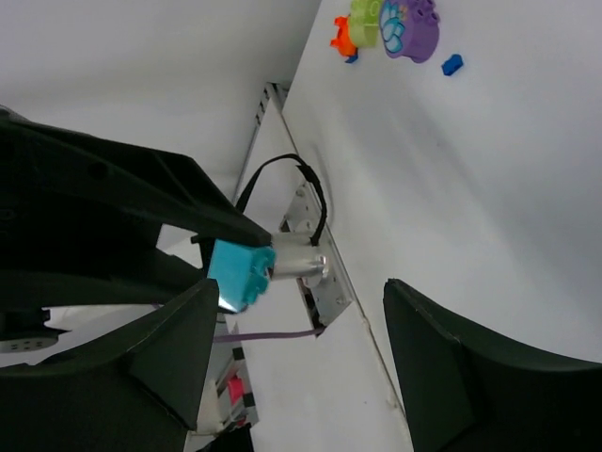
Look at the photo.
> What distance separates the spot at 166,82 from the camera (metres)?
0.636 m
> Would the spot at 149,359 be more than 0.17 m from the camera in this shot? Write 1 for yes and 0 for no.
0
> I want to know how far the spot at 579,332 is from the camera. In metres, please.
0.236 m
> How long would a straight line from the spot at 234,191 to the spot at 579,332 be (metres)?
0.787 m
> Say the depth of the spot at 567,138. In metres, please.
0.237 m
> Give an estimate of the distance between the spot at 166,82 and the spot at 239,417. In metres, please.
0.774 m
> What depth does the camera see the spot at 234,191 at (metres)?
0.918 m
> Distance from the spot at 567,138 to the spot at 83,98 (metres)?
0.680 m
